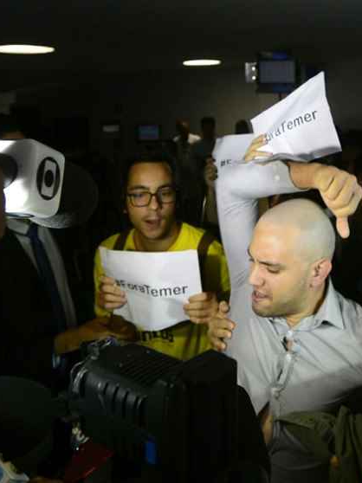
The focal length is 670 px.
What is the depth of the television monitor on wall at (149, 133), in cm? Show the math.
Edge pixels: (137, 132), (160, 132)
Physical span: about 31.4 cm
Span in pixels = 160 - 137 = 23 px
Distance from the camera = focal length * physical span / span in pixels = 670 * 31.4 / 23 = 914.7 cm
